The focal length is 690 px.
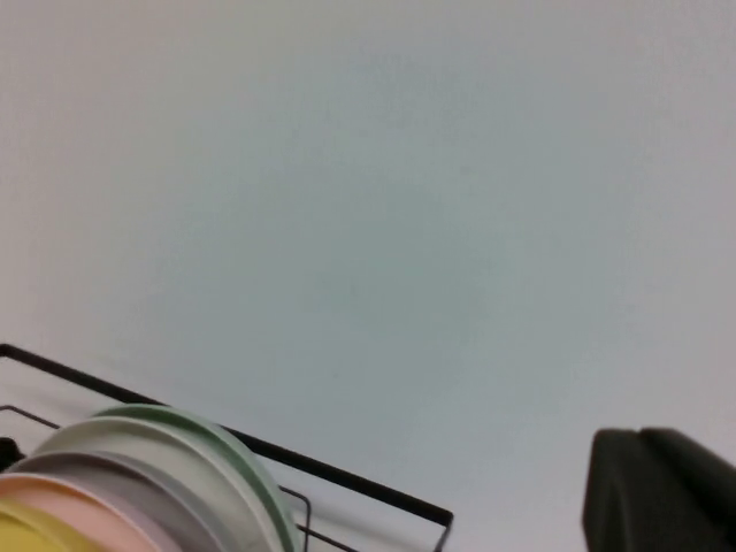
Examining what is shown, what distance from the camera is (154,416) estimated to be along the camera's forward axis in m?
0.29

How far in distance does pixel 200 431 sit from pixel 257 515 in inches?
1.67

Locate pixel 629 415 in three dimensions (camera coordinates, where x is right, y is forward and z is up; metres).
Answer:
(0.149, 0.382, -0.072)

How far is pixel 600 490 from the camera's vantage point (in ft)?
0.36

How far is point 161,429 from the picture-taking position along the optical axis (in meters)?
0.28

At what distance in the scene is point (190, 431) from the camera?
11.35 inches

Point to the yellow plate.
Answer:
(14, 538)

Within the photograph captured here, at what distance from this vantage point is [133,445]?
0.935 feet

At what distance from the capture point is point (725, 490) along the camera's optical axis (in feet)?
0.30

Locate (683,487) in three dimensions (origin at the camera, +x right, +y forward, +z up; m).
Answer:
(0.043, 0.093, -0.027)

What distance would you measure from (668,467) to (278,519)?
0.696ft

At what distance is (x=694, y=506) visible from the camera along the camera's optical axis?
3.48 inches

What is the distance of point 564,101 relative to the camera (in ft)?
1.15
